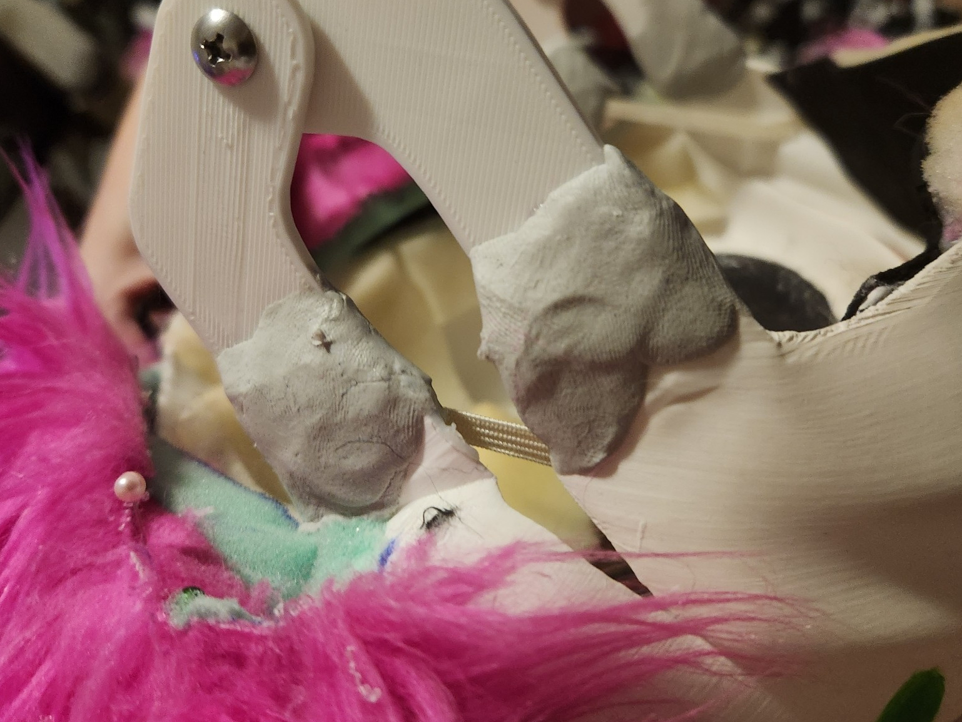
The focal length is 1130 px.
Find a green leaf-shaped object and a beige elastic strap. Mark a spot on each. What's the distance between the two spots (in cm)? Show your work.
Green leaf-shaped object: at (905, 714), depth ≈ 15.3 cm
Beige elastic strap: at (498, 436), depth ≈ 15.4 cm
Offset in the image plane ≈ 6.7 cm
Depth offset = 15.4 − 15.3 = 0.1 cm
Straight-line distance = √(offset in the image plane² + depth offset²) = √(6.7² + 0.1²) = 6.7 cm
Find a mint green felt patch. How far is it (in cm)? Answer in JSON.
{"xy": [263, 527], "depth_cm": 15.4}
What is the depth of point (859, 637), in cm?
14.1
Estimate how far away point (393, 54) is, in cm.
14.1
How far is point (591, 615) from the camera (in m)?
0.14
